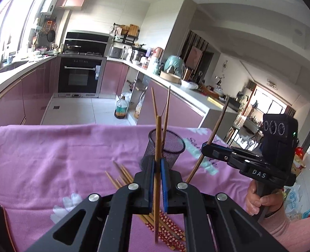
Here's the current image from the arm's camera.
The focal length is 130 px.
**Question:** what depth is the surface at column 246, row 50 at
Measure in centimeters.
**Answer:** approximately 239.9 centimeters

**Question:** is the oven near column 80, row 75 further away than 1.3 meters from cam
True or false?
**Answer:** true

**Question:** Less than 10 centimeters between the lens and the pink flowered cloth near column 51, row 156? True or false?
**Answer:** false

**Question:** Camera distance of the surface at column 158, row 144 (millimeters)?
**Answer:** approximately 130 millimeters

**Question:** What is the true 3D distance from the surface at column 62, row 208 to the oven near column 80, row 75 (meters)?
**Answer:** approximately 2.203 meters

